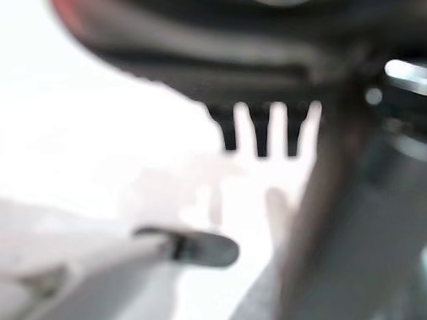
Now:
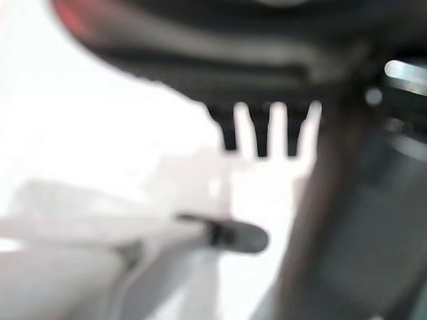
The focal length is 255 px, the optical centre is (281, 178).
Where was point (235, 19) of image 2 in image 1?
on the gripper
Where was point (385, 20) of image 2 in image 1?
on the gripper
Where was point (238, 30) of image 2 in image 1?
on the gripper
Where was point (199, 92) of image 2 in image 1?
on the gripper
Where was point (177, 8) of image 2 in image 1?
on the gripper
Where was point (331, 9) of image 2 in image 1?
on the gripper
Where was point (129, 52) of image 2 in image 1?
on the gripper
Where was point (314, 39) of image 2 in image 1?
on the gripper
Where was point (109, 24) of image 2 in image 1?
on the gripper
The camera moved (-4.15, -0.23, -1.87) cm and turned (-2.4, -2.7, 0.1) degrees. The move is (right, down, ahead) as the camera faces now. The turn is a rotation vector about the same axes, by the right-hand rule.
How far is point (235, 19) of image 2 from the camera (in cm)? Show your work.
Match in image 1: it moves with the camera, so can't triangulate
Depth ≈ 4.2 cm
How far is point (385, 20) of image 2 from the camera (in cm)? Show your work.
Match in image 1: it moves with the camera, so can't triangulate
Depth ≈ 4.2 cm
